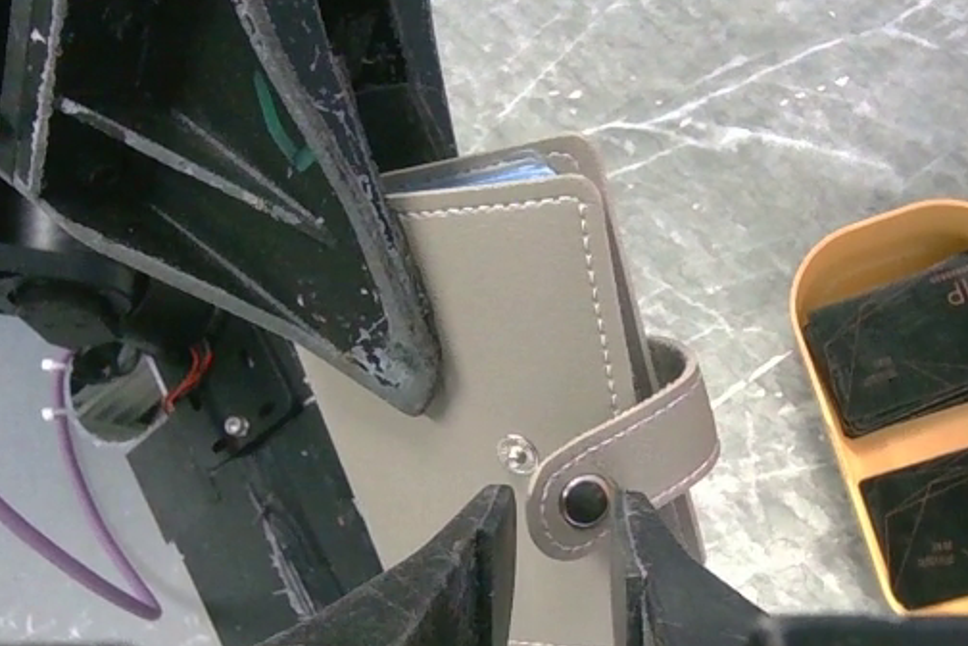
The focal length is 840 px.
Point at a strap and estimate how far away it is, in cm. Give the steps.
Position in the image: (650, 452)
Endpoints: (549, 554), (702, 376)
Span in pixels = √((702 - 549)² + (554 - 376)²) = 235 px
Physical span ≈ 4.6 cm
Distance = focal length · physical span / span in pixels = 840 · 4.6 / 235 = 16.4 cm
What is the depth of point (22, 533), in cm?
35.2
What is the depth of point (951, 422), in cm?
37.7
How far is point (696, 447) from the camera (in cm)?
16.7
